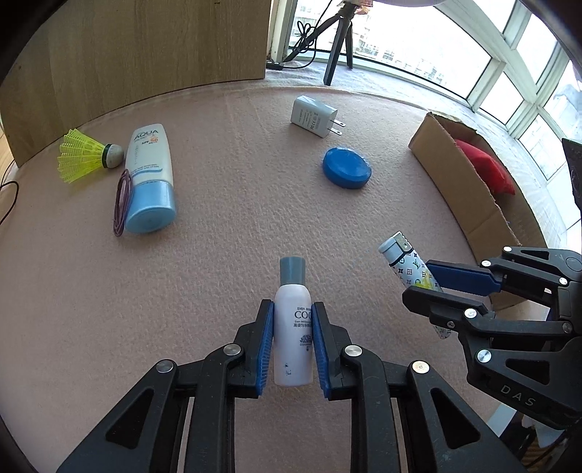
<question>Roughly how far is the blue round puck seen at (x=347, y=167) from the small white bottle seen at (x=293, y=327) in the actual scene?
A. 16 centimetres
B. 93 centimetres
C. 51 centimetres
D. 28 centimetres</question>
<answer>A</answer>
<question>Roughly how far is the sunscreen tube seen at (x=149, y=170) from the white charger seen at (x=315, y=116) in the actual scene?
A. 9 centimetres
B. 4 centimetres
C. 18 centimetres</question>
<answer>C</answer>
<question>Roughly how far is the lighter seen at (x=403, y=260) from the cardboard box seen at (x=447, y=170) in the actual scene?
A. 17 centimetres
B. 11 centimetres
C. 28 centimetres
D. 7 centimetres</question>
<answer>A</answer>
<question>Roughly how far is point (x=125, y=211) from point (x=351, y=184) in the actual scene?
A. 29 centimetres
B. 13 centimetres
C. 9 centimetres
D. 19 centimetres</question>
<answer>D</answer>
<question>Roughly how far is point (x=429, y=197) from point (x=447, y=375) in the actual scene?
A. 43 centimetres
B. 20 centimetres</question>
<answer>B</answer>
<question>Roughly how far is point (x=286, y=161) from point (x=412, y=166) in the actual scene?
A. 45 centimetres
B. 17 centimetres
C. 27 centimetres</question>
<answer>B</answer>
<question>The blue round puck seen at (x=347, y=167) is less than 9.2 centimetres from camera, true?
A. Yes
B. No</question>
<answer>B</answer>
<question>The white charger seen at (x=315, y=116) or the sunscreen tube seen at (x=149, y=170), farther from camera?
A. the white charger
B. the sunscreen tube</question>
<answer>A</answer>
